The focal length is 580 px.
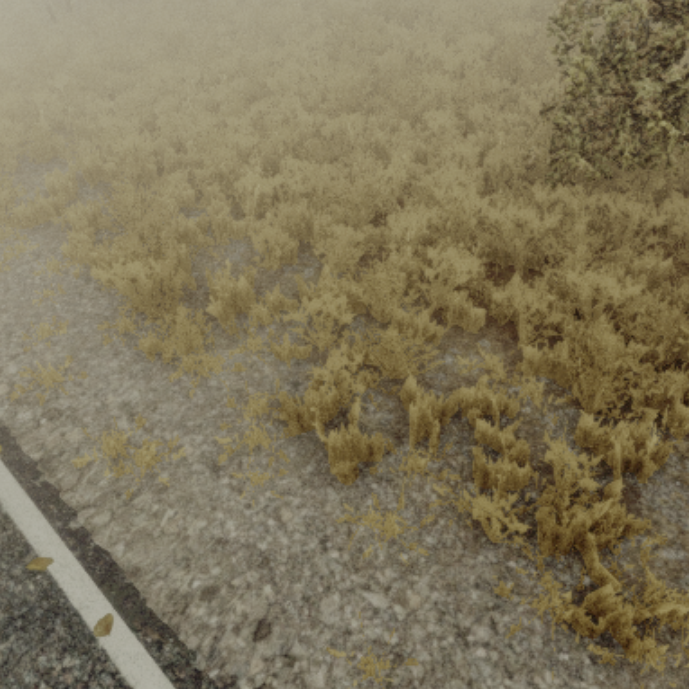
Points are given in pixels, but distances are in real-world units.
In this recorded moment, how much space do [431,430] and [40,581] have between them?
2.86 meters

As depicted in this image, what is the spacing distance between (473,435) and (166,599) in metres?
2.44

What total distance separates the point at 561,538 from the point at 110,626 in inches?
109

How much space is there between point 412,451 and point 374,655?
1.49 metres

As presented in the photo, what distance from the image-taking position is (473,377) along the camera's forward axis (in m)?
4.90

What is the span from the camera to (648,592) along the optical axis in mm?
3561

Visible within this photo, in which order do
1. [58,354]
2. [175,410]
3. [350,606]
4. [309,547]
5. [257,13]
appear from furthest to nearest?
[257,13], [58,354], [175,410], [309,547], [350,606]

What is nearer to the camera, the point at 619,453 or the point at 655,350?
the point at 619,453

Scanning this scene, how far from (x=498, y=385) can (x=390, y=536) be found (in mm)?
1610

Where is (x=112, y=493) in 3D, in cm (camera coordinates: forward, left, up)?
(425, 176, -111)

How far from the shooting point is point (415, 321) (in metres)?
5.17

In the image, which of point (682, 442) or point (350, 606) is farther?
point (682, 442)

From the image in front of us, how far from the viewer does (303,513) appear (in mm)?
4099

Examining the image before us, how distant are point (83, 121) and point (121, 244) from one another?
186 inches

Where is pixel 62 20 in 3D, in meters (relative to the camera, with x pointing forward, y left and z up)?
(13.68, 7.22, 8.27)

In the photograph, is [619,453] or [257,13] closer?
[619,453]

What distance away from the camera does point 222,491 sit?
4250 millimetres

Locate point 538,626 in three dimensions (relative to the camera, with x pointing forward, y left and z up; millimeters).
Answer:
(3530, -1090, -1610)

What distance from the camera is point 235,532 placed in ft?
13.2

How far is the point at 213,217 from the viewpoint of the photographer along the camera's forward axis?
21.0 feet

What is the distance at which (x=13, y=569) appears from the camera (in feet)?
12.2

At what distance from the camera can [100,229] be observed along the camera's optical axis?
23.0ft

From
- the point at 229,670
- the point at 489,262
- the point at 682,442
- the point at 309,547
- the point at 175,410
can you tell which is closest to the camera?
the point at 229,670
